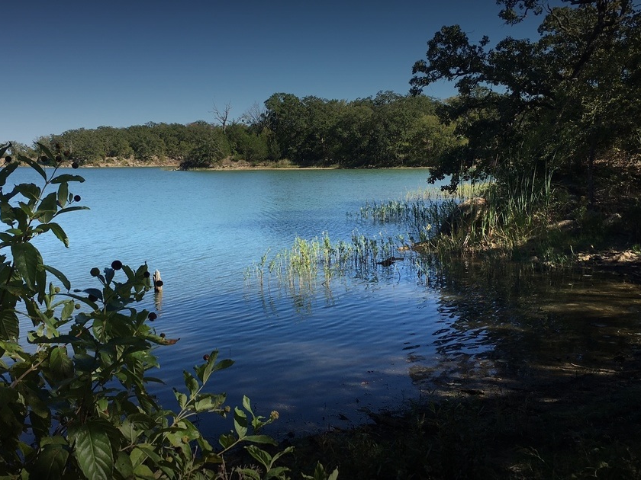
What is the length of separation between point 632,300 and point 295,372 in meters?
6.63

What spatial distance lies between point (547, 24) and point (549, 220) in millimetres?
8519

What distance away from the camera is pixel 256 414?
6489mm

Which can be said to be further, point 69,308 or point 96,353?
point 69,308

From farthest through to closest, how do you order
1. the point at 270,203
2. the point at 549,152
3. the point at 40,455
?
the point at 270,203 → the point at 549,152 → the point at 40,455

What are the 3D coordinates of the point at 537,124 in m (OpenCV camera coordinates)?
(7.60, -4.05, 19.75)

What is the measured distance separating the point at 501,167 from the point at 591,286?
332 inches

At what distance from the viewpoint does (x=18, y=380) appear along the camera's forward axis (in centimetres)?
223

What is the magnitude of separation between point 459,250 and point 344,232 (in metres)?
7.70

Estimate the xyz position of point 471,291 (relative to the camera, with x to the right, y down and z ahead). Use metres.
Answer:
(3.31, 1.13, 12.30)

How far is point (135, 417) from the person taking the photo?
235 cm

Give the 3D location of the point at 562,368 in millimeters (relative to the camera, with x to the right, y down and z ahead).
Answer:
(3088, 1648, 7230)

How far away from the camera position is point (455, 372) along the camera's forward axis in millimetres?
7511

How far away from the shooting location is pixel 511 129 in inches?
804

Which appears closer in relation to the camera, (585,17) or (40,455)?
(40,455)

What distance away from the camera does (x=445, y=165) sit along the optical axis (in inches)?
829

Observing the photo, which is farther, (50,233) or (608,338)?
(50,233)

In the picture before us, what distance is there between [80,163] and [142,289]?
731 mm

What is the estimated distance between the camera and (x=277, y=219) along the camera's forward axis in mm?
28742

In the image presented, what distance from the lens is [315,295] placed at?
12.7 metres

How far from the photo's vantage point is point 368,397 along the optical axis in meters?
6.78

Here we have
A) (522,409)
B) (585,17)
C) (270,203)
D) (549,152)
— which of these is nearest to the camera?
(522,409)

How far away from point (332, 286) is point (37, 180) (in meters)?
68.3
